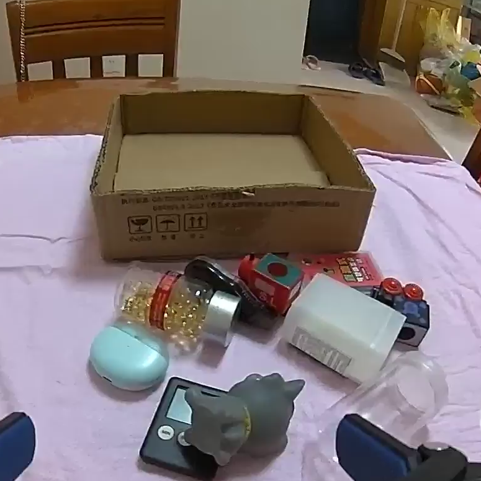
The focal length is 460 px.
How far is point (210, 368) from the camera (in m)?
0.351
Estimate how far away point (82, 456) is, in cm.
29.8
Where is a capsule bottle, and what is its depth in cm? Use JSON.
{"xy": [174, 310], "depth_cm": 34.7}
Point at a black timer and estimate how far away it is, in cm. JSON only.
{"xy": [177, 431], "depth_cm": 30.4}
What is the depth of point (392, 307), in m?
0.370
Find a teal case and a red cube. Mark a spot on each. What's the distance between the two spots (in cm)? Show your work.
Teal case: pixel (127, 357), depth ≈ 33.1 cm
Red cube: pixel (270, 279), depth ≈ 35.2 cm
Offset in the image plane ≈ 12.1 cm
Depth offset = 35.2 - 33.1 = 2.1 cm
Total distance = √(offset in the image plane² + depth offset²) = √(12.1² + 2.1²) = 12.3 cm
